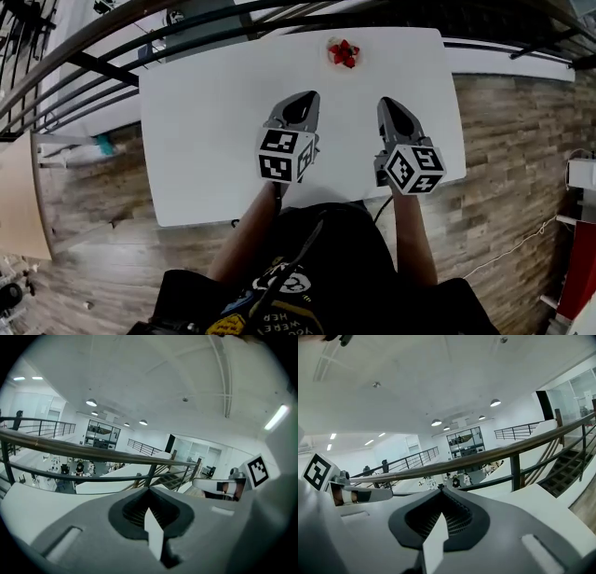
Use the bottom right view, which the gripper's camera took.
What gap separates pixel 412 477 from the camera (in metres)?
0.634

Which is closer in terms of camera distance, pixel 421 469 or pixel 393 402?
pixel 421 469

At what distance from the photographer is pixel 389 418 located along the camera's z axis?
2.771 m

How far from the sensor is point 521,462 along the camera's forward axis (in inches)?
69.96

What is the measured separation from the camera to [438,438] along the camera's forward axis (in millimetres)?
7390

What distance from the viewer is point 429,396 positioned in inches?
128.21

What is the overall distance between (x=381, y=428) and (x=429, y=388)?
246.7 cm

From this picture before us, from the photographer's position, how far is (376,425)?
2.344 m

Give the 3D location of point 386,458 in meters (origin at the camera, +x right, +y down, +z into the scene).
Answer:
(-4.477, 0.345, 5.376)

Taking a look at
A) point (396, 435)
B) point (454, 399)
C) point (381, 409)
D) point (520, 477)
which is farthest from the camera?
point (396, 435)

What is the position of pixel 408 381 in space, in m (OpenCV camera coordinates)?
(-1.336, -2.484, 2.105)

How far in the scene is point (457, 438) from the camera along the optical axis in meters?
7.237

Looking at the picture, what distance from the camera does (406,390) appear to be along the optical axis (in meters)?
2.472

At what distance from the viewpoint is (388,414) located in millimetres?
2663

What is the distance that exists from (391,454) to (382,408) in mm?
3852

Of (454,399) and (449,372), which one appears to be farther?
(454,399)

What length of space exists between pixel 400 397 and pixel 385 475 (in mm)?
3410

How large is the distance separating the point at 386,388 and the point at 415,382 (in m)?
1.034

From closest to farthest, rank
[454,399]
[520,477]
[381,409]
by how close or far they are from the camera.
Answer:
[520,477] < [381,409] < [454,399]

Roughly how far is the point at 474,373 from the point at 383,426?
14.024 ft

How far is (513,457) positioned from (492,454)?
0.174m

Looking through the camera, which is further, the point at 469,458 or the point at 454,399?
the point at 454,399

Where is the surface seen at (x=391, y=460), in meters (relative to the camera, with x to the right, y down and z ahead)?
(-3.937, 0.483, 5.339)
